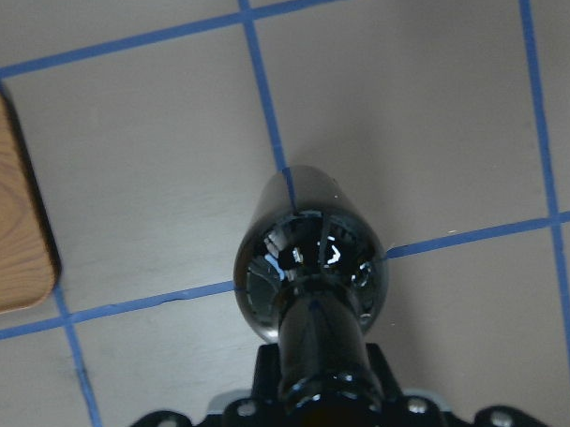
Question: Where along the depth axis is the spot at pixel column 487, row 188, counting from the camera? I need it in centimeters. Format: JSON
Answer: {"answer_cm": 40.6}

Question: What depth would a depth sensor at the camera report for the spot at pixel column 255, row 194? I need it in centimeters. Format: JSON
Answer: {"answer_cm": 41.1}

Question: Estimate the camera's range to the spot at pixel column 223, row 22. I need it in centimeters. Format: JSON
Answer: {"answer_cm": 39.1}

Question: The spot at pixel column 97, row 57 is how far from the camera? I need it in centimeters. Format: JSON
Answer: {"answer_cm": 39.7}

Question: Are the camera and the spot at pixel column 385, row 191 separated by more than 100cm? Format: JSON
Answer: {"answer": false}

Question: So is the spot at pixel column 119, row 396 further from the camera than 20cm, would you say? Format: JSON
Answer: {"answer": true}

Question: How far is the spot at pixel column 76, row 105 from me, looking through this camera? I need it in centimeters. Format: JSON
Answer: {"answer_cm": 40.3}

